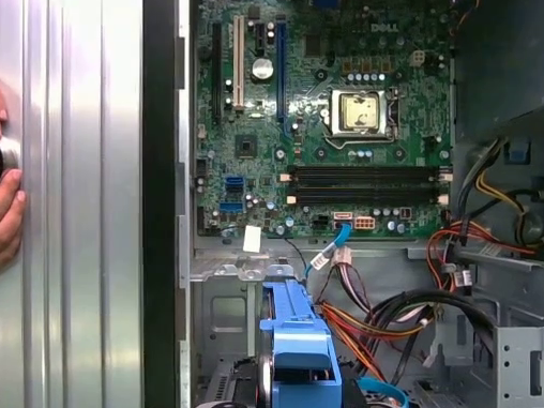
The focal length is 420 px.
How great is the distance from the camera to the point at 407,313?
15.54 inches

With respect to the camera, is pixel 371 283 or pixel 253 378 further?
pixel 371 283

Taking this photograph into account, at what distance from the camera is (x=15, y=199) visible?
16.16 inches

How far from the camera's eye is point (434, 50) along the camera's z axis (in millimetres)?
413

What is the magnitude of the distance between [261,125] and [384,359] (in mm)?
259

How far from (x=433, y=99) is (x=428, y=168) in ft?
0.226

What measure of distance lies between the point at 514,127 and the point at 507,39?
71mm

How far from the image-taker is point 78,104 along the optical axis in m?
0.428

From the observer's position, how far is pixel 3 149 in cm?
41.9

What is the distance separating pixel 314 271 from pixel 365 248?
5.5 centimetres

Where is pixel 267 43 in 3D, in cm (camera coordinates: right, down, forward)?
(-0.5, -15.4, 41.1)

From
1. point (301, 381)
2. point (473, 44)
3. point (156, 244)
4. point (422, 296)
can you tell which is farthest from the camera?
point (473, 44)

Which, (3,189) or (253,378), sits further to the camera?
(3,189)

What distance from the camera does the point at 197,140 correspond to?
40.9cm

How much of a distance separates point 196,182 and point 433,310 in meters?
0.245

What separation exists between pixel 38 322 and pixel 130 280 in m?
0.103

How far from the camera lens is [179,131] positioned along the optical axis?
256 millimetres

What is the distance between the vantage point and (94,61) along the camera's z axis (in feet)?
1.409

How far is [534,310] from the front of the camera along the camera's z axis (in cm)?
27.7

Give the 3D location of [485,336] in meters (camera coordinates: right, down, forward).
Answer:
(0.155, 0.097, 0.304)

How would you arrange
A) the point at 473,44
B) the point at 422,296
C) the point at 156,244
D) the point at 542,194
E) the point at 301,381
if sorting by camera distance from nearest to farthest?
the point at 301,381 → the point at 156,244 → the point at 422,296 → the point at 473,44 → the point at 542,194

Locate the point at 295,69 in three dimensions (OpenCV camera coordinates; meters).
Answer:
(0.022, -0.130, 0.412)
